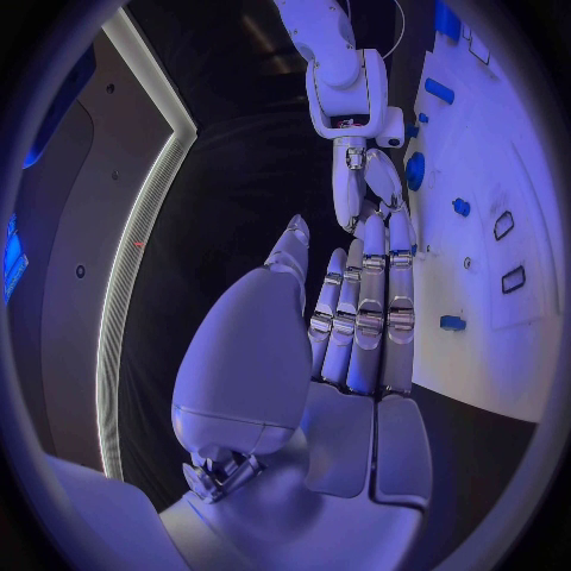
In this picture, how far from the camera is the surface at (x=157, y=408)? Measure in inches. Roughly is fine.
26 in

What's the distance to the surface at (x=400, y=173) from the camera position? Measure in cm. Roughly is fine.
30 cm

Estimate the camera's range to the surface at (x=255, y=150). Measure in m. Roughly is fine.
0.83 m

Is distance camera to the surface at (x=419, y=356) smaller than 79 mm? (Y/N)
N

